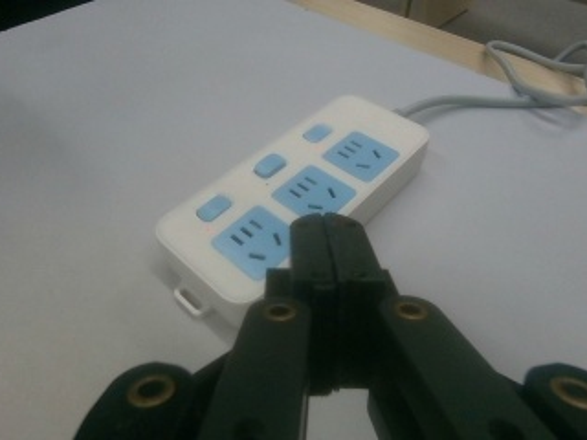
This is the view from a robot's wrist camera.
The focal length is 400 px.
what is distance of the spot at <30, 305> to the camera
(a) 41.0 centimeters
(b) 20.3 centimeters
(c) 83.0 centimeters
(b) 20.3 centimeters

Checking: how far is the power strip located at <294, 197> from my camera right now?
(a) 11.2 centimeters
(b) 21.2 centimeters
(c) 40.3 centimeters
(b) 21.2 centimeters

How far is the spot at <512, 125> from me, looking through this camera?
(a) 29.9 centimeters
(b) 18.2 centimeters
(a) 29.9 centimeters

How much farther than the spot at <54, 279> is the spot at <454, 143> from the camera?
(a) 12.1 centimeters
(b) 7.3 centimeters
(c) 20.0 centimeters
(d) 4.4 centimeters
(b) 7.3 centimeters

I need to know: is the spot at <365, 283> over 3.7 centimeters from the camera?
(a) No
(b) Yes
(b) Yes

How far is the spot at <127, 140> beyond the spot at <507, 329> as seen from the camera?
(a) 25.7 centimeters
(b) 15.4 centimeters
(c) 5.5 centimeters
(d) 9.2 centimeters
(d) 9.2 centimeters

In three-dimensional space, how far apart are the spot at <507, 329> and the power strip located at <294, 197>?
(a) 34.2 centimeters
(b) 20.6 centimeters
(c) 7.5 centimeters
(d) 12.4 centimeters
(d) 12.4 centimeters

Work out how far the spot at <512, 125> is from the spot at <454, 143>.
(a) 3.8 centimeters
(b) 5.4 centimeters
(b) 5.4 centimeters

